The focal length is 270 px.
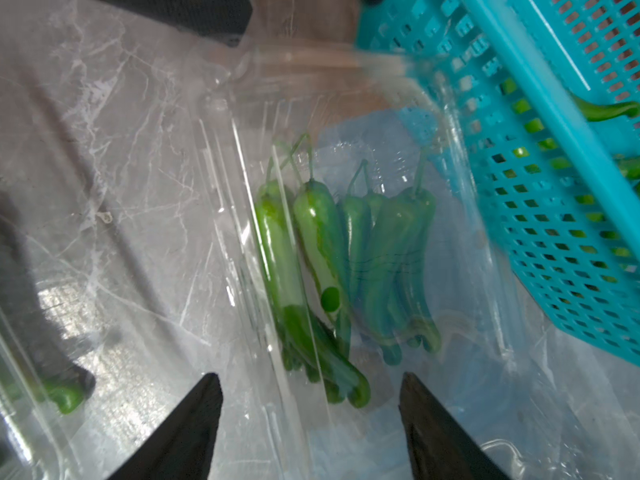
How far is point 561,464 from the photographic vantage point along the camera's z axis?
233 mm

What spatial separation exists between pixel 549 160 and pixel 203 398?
18.1 centimetres

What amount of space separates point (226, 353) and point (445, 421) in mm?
128

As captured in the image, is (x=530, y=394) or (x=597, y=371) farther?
(x=597, y=371)

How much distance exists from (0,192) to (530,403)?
38.2 cm

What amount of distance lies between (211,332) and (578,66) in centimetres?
39.2

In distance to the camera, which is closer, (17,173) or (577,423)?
(17,173)

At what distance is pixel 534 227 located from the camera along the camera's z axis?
179mm

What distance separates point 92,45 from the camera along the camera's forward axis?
152mm

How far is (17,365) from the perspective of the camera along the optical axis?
131 mm

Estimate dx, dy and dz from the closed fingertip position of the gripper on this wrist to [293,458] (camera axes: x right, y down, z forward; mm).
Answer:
(-13, 78, 73)

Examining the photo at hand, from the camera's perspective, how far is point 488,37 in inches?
4.24

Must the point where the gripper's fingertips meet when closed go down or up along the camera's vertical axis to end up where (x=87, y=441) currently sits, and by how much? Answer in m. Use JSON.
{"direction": "down", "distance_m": 0.050}

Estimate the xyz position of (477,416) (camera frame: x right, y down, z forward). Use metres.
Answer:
(0.120, 0.125, 0.213)

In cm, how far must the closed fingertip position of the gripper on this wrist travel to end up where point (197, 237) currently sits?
10.9

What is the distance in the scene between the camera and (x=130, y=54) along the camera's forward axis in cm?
15.8

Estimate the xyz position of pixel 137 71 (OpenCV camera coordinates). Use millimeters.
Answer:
(-112, -96, 158)

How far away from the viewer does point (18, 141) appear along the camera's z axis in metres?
0.138

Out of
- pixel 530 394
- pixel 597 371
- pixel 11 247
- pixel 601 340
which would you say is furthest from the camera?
pixel 597 371

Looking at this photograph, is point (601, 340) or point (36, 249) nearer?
point (36, 249)

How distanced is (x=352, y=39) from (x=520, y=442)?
1.055ft

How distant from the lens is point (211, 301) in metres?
0.161

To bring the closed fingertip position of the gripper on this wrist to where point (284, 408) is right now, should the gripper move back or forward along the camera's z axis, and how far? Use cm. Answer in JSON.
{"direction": "forward", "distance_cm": 7.3}

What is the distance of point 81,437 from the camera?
0.137 meters

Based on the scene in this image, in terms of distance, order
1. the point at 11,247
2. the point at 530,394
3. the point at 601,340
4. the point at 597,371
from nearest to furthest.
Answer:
the point at 11,247
the point at 601,340
the point at 530,394
the point at 597,371

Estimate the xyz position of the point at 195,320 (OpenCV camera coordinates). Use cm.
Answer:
(-7.4, 4.4, 15.8)

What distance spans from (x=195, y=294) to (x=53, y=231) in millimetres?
80
